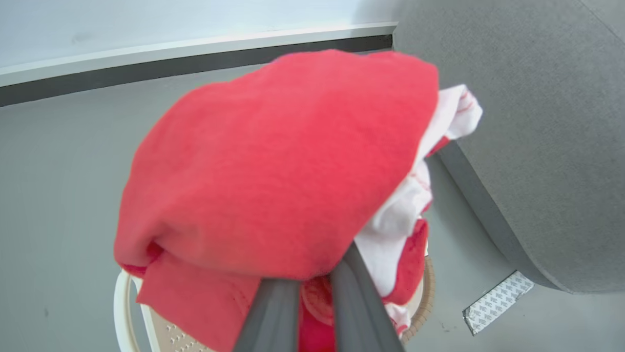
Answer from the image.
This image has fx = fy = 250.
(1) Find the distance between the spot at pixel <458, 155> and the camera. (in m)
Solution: 0.441m
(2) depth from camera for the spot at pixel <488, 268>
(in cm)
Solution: 46.0cm
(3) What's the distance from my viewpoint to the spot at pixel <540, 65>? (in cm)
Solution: 30.4cm
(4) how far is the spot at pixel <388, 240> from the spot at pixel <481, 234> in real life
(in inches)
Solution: 20.2in
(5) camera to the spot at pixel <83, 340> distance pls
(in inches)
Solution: 11.6in
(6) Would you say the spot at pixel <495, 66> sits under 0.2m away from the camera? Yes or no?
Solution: no
